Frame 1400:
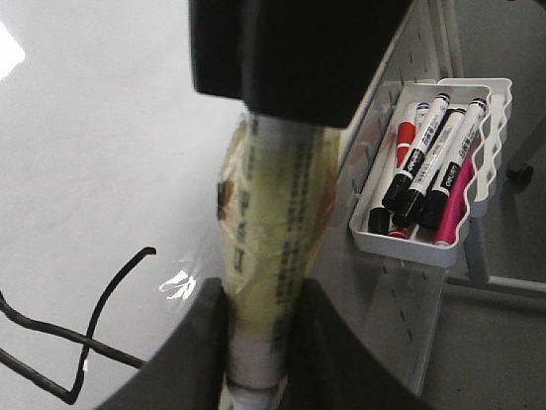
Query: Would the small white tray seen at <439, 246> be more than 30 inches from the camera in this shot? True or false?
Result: false
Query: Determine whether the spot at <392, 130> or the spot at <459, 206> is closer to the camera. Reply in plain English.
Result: Comparing the spot at <392, 130> with the spot at <459, 206>, the nearer to the camera is the spot at <459, 206>.
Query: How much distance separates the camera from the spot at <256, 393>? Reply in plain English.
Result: The camera sees the spot at <256, 393> at a depth of 4.5 inches.
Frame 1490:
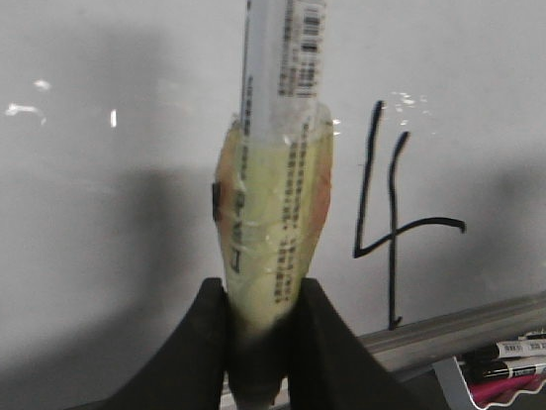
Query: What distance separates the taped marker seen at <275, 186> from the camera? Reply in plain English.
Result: From where the picture was taken, the taped marker seen at <275, 186> is about 3.5 inches away.
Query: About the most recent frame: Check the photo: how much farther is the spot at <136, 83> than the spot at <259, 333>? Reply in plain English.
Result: Relative to the camera, the spot at <136, 83> is deeper than the spot at <259, 333> by 1.1 inches.
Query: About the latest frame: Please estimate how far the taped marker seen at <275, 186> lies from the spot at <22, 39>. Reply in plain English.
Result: The actual distance between the taped marker seen at <275, 186> and the spot at <22, 39> is close to 2.8 inches.
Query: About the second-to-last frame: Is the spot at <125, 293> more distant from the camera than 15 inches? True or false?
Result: false
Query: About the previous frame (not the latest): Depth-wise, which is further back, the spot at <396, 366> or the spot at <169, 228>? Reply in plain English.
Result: Between the spot at <169, 228> and the spot at <396, 366>, the one that lies farther from the camera is the spot at <396, 366>.
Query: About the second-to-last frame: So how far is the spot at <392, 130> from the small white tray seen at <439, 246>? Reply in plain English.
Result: Going straight from the spot at <392, 130> to the small white tray seen at <439, 246> covers 5.7 inches.
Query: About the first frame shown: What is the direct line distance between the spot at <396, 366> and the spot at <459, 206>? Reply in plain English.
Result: The 3D distance between the spot at <396, 366> and the spot at <459, 206> comes to 8.9 inches.
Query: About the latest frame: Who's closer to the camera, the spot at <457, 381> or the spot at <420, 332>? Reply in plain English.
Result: Between the spot at <457, 381> and the spot at <420, 332>, the one that comes first in depth is the spot at <420, 332>.
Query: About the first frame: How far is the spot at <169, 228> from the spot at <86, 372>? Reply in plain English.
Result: From the spot at <169, 228> to the spot at <86, 372> it is 2.4 inches.
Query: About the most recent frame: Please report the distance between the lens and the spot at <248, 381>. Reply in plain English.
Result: The depth of the spot at <248, 381> is 4.1 inches.
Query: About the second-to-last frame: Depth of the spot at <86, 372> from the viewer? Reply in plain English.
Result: The spot at <86, 372> sits 6.9 inches from the camera.
